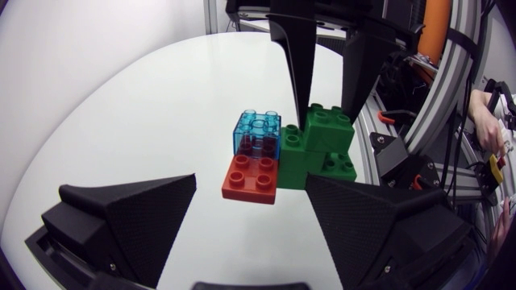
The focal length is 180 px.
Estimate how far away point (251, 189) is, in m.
0.099
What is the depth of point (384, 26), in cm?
8.8
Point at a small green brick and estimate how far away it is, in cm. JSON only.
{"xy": [328, 128], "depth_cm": 10.4}
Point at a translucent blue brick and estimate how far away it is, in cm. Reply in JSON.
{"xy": [256, 131], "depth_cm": 12.0}
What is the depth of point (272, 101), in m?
0.416
